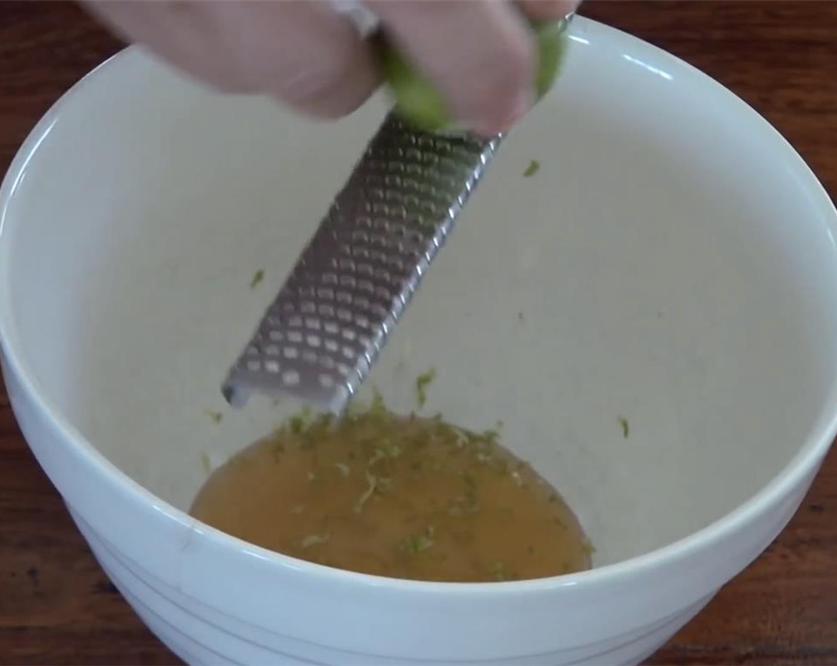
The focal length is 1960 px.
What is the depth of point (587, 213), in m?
0.78
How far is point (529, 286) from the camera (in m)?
0.80
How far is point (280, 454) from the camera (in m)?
0.80
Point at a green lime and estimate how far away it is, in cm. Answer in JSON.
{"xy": [432, 101], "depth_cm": 57.4}
